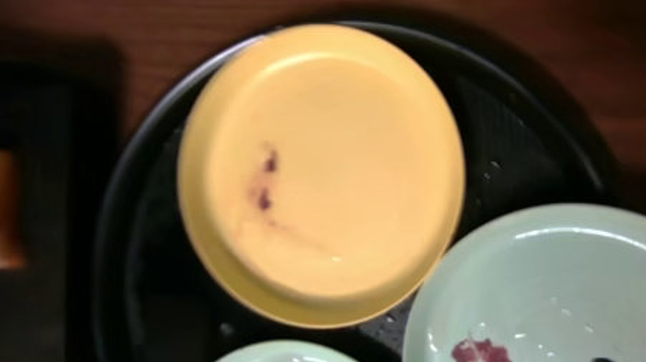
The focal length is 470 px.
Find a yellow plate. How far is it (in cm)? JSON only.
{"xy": [323, 158], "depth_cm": 30.6}
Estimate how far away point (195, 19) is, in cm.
32.8
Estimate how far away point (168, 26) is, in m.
0.334
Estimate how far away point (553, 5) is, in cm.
27.1
